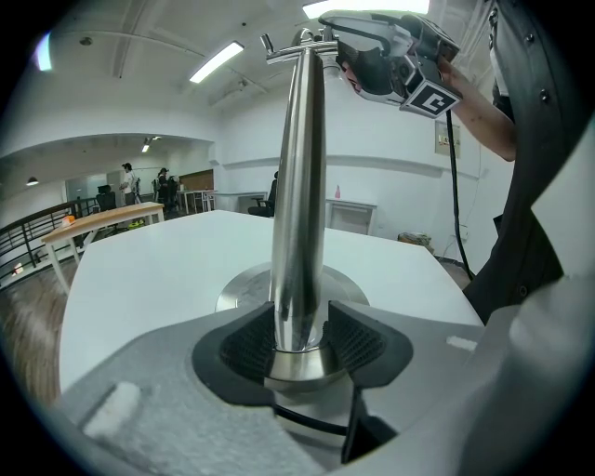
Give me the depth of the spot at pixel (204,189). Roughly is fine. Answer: 3894 millimetres
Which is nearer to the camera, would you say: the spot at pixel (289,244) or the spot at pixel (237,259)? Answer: The spot at pixel (289,244)
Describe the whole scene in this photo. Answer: A shiny metal post with a round base stands on a white table, close to the dark jaws of a gripper. At the right, a person in dark clothing is near another device with a black-and-white square marker on it. Behind them is a bright room with white walls, a wooden-topped table, a railing and a few people in the distance.
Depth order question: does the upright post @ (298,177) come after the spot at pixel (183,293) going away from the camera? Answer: No
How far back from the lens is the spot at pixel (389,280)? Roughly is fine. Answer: 216 millimetres
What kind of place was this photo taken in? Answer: It was taken indoors, in a white-walled workspace with tables and ceiling lights.
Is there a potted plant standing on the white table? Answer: No, there isn't.
